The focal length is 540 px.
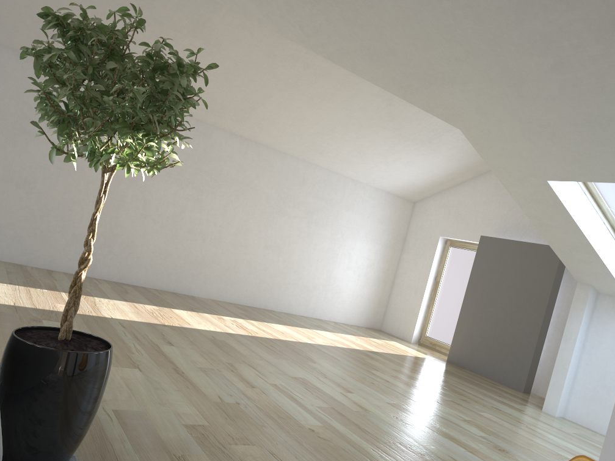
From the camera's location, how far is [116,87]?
220cm

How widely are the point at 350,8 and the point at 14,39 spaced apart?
15.9ft

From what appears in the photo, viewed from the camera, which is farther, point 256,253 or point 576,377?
point 256,253

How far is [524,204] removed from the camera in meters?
5.86

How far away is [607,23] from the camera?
133 inches

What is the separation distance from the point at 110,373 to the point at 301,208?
6.34m

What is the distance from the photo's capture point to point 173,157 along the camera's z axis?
2.48 metres

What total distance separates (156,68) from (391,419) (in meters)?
3.38

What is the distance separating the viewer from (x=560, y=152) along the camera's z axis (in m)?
4.73

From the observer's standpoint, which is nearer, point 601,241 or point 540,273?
point 601,241

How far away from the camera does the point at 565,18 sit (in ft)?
11.7

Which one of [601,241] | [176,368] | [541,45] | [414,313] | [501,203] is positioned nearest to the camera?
[541,45]

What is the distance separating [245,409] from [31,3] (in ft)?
18.4

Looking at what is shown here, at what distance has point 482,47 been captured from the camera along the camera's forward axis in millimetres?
4245

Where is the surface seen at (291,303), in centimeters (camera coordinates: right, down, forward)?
(-29, 137, 1006)

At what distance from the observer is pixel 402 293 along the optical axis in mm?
10910

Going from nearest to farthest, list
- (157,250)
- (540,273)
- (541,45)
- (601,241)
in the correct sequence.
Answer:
(541,45) → (601,241) → (540,273) → (157,250)

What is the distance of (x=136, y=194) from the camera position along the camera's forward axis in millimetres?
8520

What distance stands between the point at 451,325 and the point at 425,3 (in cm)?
687

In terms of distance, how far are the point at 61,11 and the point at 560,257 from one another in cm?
664

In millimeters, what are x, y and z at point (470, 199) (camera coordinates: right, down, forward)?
(3039, -582, 10001)

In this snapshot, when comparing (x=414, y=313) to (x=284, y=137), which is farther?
(x=414, y=313)

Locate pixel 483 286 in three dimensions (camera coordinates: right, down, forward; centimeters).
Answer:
(294, 92, 882)
